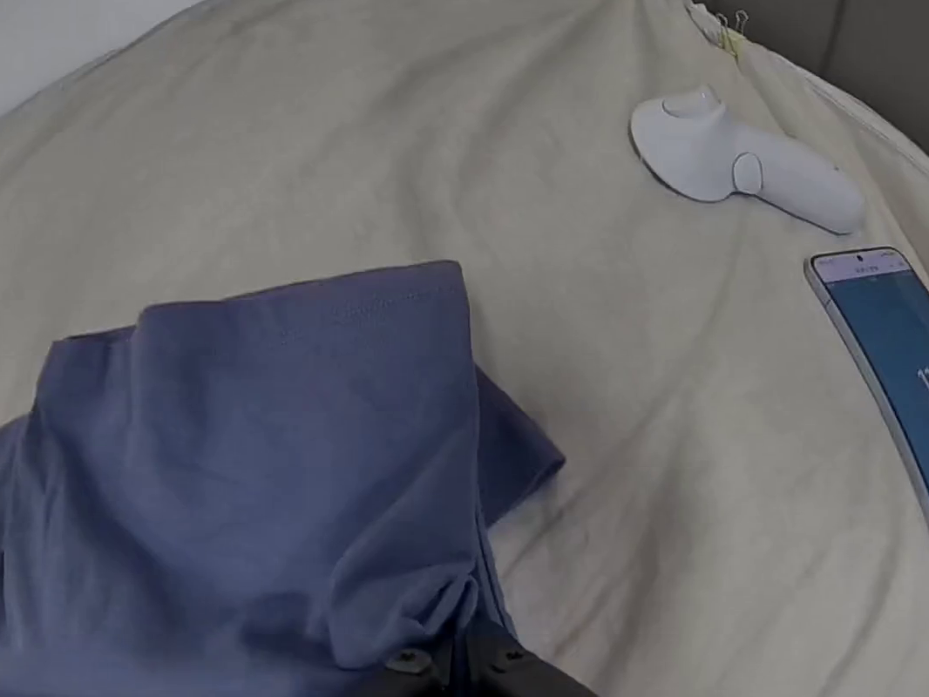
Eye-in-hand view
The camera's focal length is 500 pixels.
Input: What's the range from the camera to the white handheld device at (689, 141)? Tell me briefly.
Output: Approximately 0.215 meters.
